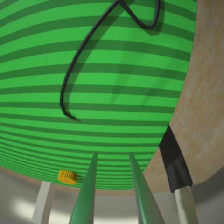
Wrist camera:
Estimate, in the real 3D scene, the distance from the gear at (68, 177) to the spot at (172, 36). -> 30.3 centimeters
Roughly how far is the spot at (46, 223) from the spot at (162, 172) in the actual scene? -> 268.5 centimeters
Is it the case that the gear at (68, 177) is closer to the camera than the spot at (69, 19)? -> No
